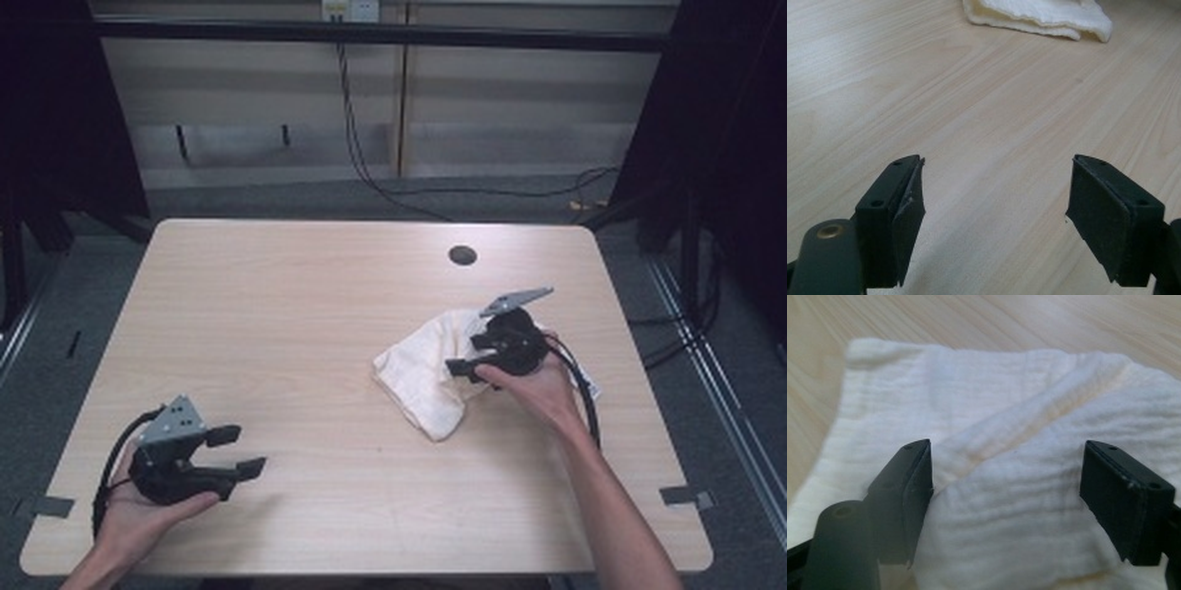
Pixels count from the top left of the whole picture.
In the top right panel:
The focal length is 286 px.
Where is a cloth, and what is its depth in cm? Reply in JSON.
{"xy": [1040, 16], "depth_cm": 27.0}
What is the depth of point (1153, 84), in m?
0.241
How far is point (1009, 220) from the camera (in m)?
0.156
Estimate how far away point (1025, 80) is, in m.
0.224
